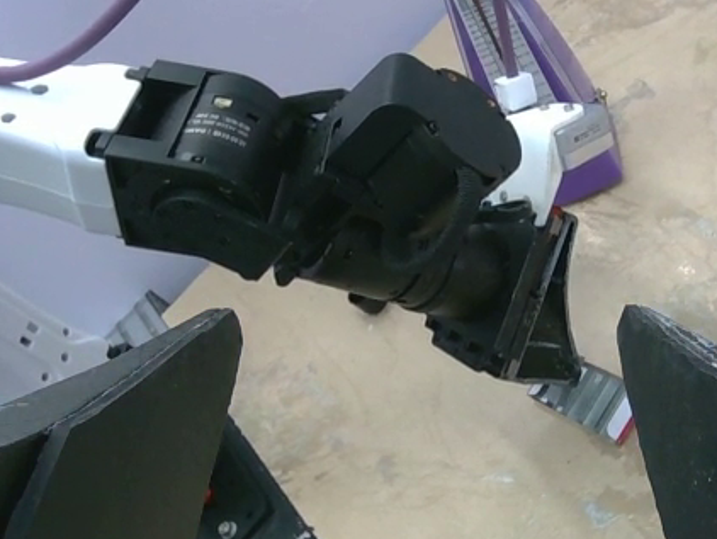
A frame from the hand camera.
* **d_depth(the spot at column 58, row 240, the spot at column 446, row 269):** 17.2 inches
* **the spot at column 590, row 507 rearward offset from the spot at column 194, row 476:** 10.3 inches
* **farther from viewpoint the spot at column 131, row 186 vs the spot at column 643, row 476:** the spot at column 643, row 476
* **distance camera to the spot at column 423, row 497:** 18.2 inches
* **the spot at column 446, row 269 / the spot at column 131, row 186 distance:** 5.8 inches
